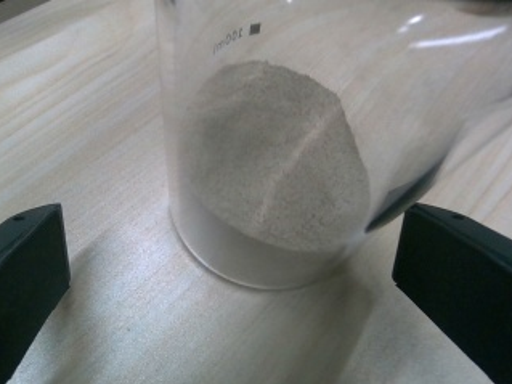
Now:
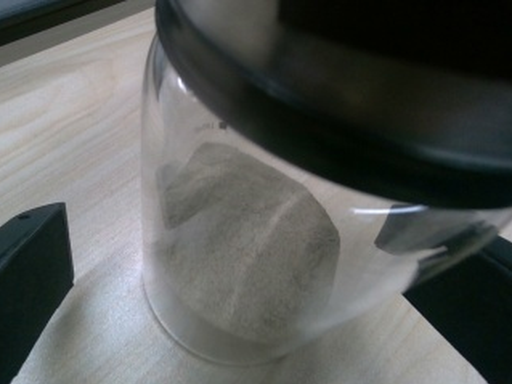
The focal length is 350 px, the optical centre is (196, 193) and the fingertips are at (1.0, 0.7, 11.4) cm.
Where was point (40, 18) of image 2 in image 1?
out of view
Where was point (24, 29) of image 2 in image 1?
out of view
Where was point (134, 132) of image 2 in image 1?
[154, 71]
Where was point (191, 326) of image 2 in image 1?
[220, 244]
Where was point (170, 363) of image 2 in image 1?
[199, 291]
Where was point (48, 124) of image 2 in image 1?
[70, 67]
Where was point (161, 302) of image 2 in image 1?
[188, 231]
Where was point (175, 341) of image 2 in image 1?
[205, 268]
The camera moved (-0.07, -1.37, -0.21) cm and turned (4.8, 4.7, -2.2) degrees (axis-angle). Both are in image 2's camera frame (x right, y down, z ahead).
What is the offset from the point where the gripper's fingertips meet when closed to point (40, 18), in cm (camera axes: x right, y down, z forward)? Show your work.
Match in image 1: out of view, so can't triangulate
Depth ≈ 16.9 cm
Right of the camera = (x - centre x) · depth / focal length = (40 - 196) · 16.9 / 350 = -7.5 cm
Down from the camera = (y - centre y) · depth / focal length = (18 - 193) · 16.9 / 350 = -8.4 cm
From the fingertips = (right, down, depth) - fingertips = (-7.5, -8.4, 16.9) - (1.0, 0.7, 11.4) = (-8.5, -9.1, 5.5) cm
If I closed now, would that point be between the fingertips? no
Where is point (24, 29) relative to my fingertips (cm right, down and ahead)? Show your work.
Match in image 1: out of view, so can't triangulate
Depth ≈ 17.0 cm
Right of the camera = (x - centre x) · depth / focal length = (24 - 196) · 17.0 / 350 = -8.4 cm
Down from the camera = (y - centre y) · depth / focal length = (29 - 193) · 17.0 / 350 = -8.0 cm
From the fingertips = (right, down, depth) - fingertips = (-8.4, -8.0, 17.0) - (1.0, 0.7, 11.4) = (-9.4, -8.7, 5.6) cm
If I closed now, would that point be between the fingertips? no
